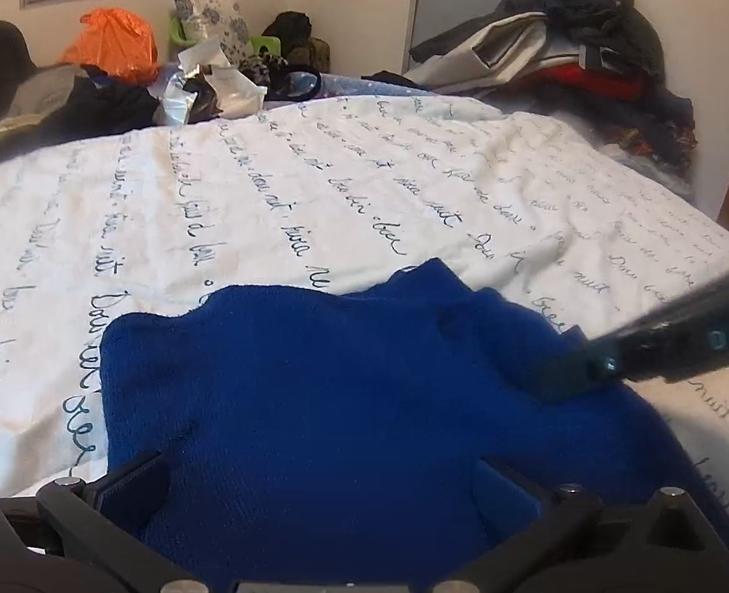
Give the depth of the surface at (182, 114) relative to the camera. around 684 mm
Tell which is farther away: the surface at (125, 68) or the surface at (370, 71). the surface at (370, 71)
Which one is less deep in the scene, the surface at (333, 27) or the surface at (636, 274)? the surface at (636, 274)
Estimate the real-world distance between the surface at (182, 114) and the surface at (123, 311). around 568 mm
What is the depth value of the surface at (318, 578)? around 109 mm
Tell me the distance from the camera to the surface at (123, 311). around 237 mm
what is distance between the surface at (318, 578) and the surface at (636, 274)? around 362 mm
